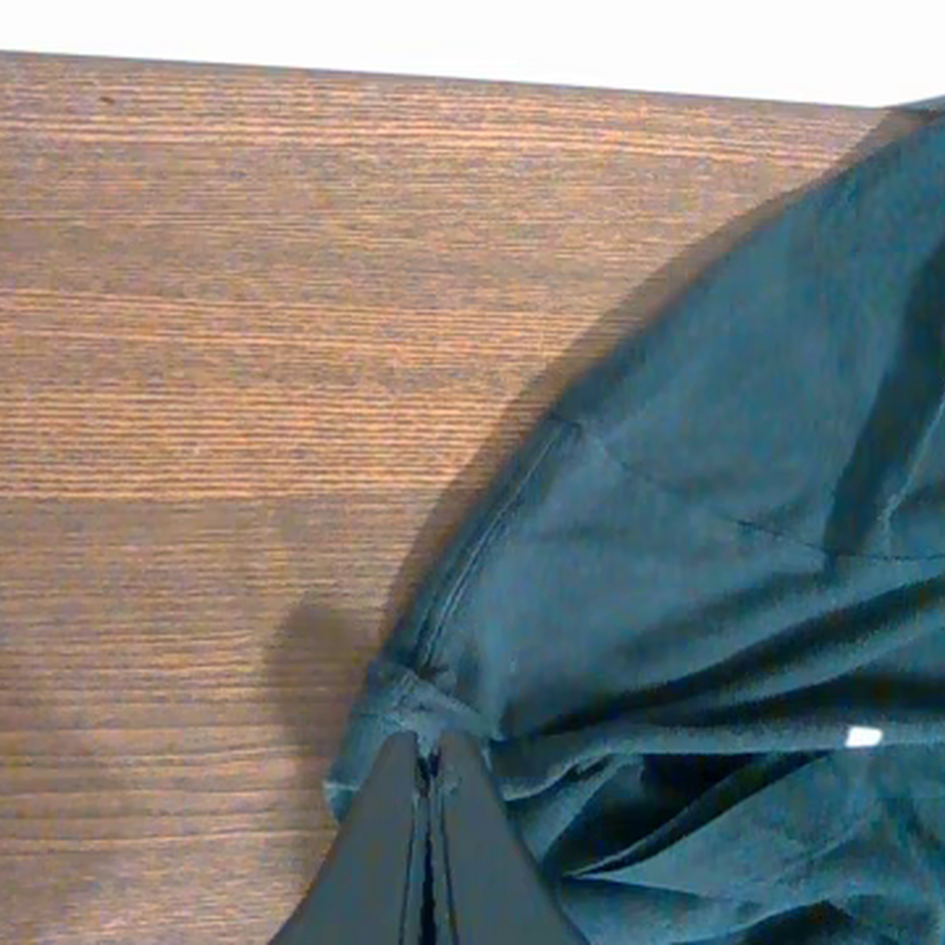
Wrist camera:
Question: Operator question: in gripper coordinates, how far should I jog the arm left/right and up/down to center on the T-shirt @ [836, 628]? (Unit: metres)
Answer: right: 0.138 meters, then down: 0.105 meters

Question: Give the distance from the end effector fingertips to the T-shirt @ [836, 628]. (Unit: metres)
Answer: 0.242 meters

